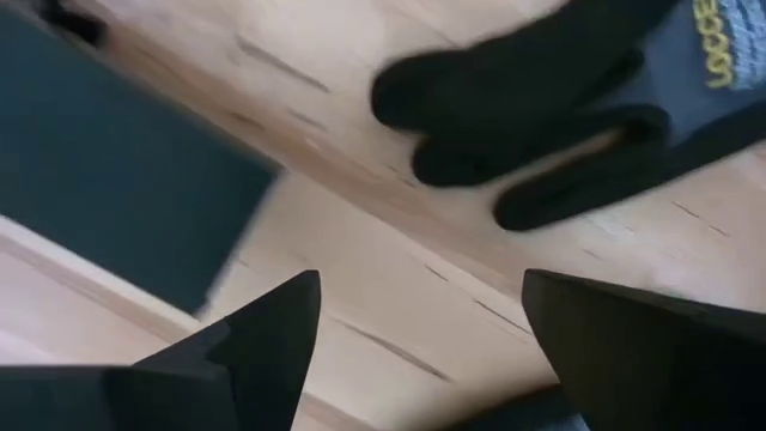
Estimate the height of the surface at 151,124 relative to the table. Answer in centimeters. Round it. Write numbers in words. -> five centimetres
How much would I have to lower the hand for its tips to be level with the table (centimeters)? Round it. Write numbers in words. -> five centimetres
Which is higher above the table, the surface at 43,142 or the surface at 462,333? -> the surface at 43,142
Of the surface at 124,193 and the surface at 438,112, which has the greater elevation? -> the surface at 124,193
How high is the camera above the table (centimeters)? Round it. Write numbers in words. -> fifteen centimetres
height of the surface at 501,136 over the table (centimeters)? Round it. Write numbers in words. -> three centimetres
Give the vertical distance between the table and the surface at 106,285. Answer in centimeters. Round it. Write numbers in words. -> zero centimetres
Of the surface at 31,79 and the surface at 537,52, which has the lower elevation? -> the surface at 537,52
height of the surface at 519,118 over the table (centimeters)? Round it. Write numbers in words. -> three centimetres
